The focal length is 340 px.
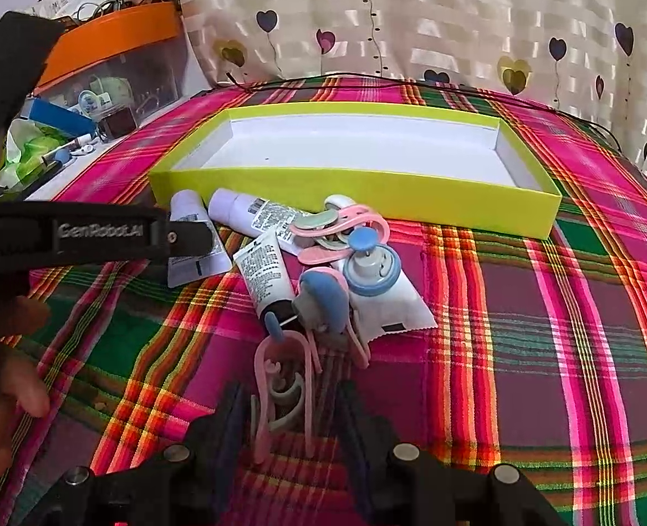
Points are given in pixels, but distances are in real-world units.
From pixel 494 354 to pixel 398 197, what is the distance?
0.105 metres

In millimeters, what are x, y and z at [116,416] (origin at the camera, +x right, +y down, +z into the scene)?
(-87, 64, 113)

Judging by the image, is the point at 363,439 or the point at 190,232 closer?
the point at 363,439

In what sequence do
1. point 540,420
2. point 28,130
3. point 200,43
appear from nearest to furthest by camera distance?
point 540,420 < point 28,130 < point 200,43

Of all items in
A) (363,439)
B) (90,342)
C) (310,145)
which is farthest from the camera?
(310,145)

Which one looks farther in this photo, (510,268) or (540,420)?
(510,268)

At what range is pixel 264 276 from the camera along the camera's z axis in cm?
14.6

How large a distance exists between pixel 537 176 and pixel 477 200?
0.219ft

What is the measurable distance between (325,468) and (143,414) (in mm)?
77

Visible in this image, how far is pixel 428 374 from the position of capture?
13.0 cm

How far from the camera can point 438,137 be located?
29.6 centimetres

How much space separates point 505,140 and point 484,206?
0.416 feet

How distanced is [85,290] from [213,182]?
108 mm

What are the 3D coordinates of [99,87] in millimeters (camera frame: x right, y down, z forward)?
(-388, -331, 454)

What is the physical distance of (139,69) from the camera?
475 millimetres

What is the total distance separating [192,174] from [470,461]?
8.49 inches

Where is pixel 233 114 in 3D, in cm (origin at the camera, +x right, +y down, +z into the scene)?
(-8.9, -15.5, 31.8)

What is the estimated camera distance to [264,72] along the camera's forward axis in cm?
57.4

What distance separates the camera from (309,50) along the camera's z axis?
1.774 ft

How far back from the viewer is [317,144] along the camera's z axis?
298 millimetres

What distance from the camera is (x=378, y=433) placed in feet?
0.270

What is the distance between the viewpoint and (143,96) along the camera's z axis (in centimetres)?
51.0
